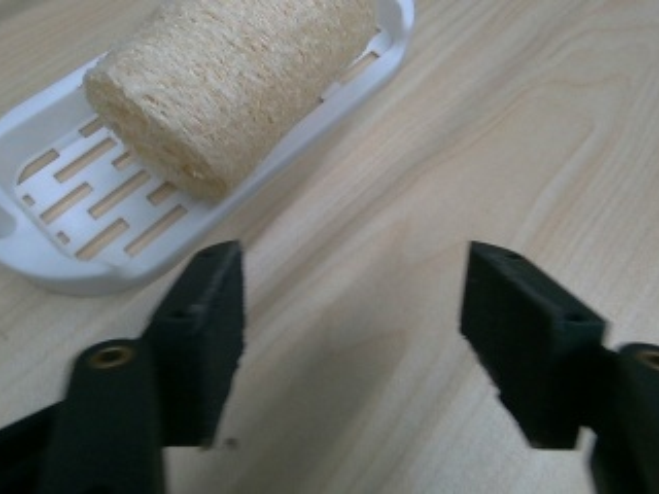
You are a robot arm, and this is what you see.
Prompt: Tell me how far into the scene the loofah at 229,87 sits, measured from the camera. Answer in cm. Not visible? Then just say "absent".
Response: 11.3

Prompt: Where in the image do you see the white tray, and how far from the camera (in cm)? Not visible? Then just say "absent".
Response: 33,233, 11.8 cm

